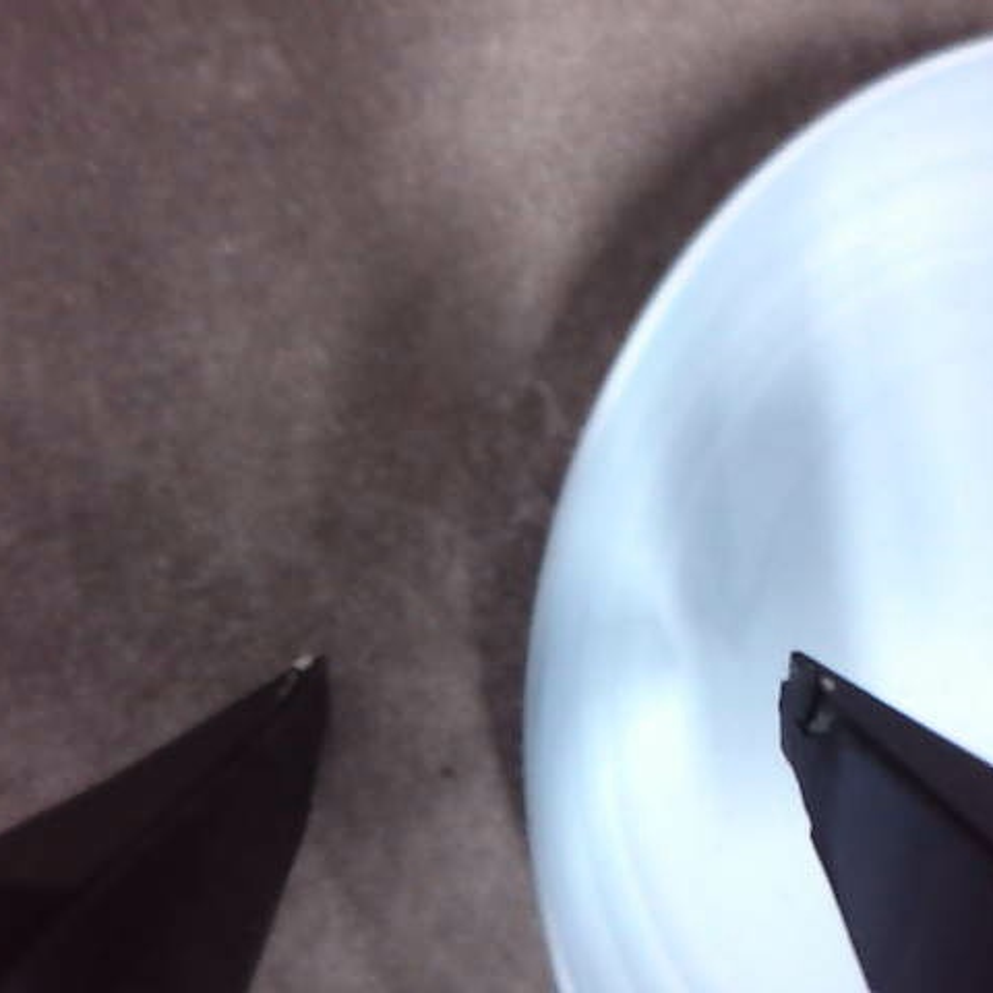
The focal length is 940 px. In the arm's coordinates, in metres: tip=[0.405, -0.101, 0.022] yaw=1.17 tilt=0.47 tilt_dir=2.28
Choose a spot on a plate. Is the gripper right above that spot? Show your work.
Plate: at (913, 478)
Spot straight below the gripper: (555, 688)
Error right in the image ≈ 0.064 m
Error up in the image ≈ 0.031 m
Image right, in the arm's axes = (cos(yaw), sin(yaw)) = (cos(1.17), sin(1.17)) = (0.390, 0.921)
Image up, in the arm's axes = (-sin(yaw), cos(yaw)) = (-0.921, 0.390)
Move = error right × image right + error up × image up = 0.064 × (0.390, 0.921) + 0.031 × (-0.921, 0.390) = (-0.004, 0.071) m
New position = tip + move = (0.405, -0.101) + (-0.004, 0.071) = (0.401, -0.030) m
Length of the move = √((-0.004)² + 0.071²) = 0.071 m
Lined up (within 0.02 m)? 0.071 ≥ 0.02, so no
